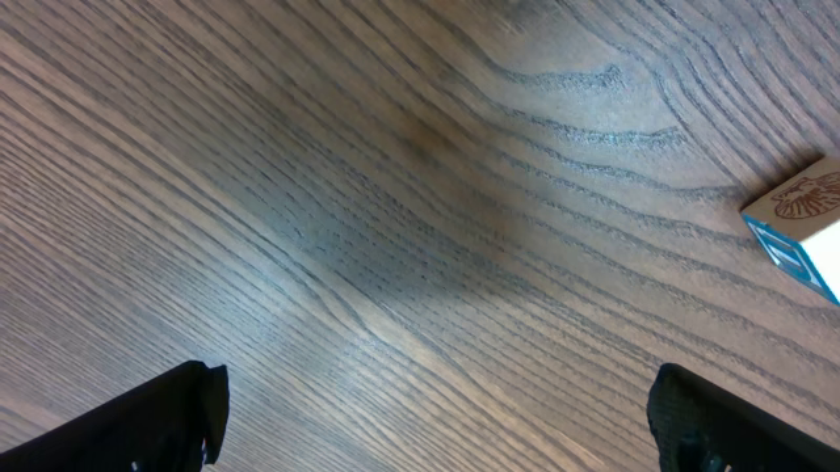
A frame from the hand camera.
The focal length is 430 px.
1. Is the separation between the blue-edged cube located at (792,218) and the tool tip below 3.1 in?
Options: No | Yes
No
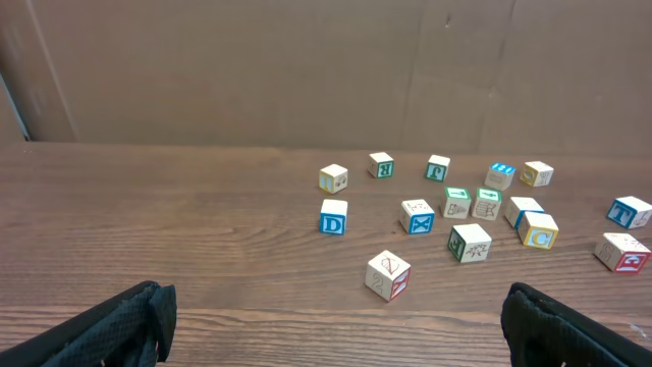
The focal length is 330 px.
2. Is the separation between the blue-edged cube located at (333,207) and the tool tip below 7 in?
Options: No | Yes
No
